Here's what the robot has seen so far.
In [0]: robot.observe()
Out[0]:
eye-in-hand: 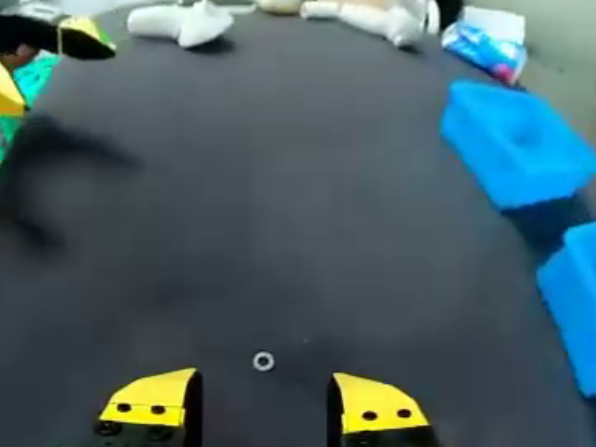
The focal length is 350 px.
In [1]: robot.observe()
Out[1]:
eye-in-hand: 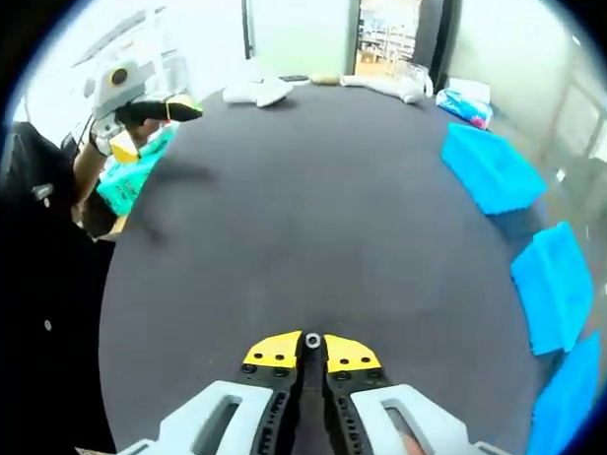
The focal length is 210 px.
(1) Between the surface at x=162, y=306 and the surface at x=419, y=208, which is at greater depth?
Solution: surface at x=419, y=208
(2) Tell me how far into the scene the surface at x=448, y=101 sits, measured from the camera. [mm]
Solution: 346
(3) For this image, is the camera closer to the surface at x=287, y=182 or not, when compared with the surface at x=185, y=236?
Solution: Nope.
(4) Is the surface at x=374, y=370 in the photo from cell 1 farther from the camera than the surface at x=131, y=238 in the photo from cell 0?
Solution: Nope.
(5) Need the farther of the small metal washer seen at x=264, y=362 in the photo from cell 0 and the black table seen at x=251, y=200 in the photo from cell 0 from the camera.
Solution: black table
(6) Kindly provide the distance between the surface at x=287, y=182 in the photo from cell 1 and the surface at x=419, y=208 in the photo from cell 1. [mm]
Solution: 130
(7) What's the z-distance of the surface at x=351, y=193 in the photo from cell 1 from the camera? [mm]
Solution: 188
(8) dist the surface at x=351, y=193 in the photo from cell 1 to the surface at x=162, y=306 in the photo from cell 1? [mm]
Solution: 191
